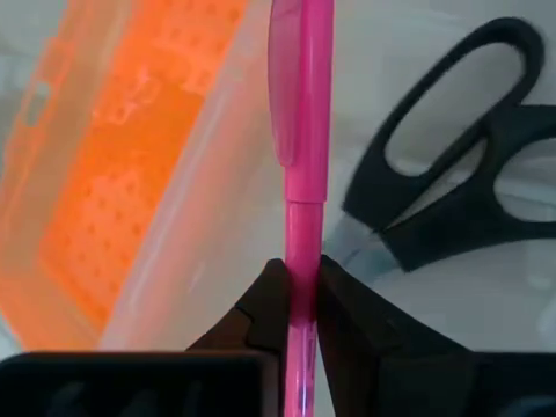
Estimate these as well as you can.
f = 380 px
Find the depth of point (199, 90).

182mm

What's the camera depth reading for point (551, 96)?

110mm

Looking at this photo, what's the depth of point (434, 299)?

119mm

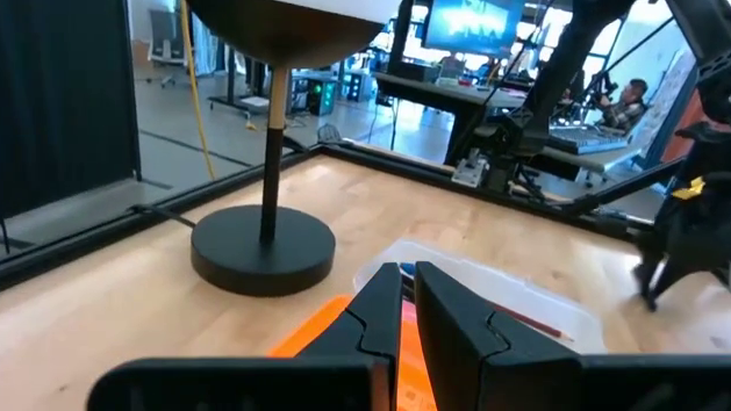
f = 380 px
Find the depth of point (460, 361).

68mm

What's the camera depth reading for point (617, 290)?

487mm

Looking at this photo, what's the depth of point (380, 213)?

583mm

